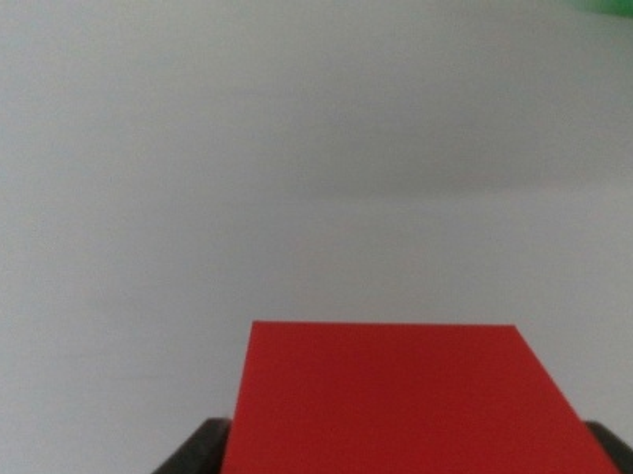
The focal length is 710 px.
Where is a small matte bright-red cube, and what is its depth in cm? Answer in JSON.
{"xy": [416, 459], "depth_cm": 9.2}
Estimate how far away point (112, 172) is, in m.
0.191
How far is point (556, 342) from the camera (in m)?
0.208
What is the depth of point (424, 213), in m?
0.199
